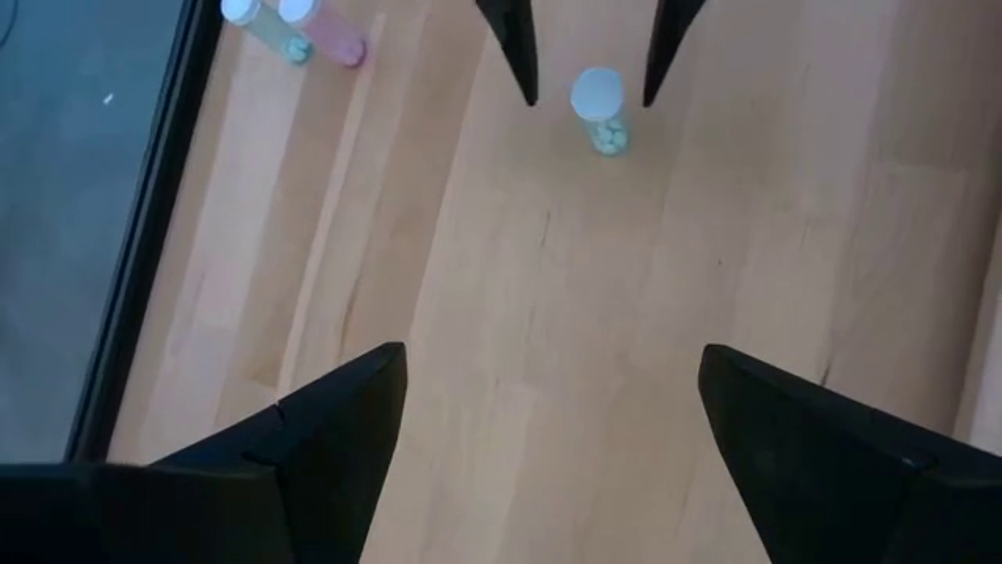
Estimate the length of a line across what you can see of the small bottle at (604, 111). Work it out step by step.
Actual size ≈ 2.1 cm
Opposite edges: (578, 115), (620, 109)
Size in the image = √((620 − 578)² + (115 − 109)²) = 42 px
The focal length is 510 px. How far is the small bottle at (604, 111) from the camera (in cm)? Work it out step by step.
Depth = focal length × actual size / size in the image = 510 × 2.1 / 42 = 25.5 cm
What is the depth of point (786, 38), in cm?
28.5
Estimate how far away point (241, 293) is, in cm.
38.6
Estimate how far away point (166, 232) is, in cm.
41.8
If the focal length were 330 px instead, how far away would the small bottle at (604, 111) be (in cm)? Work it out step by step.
Depth = focal length × actual size / size in the image = 330 × 2.1 / 42 = 16.5 cm
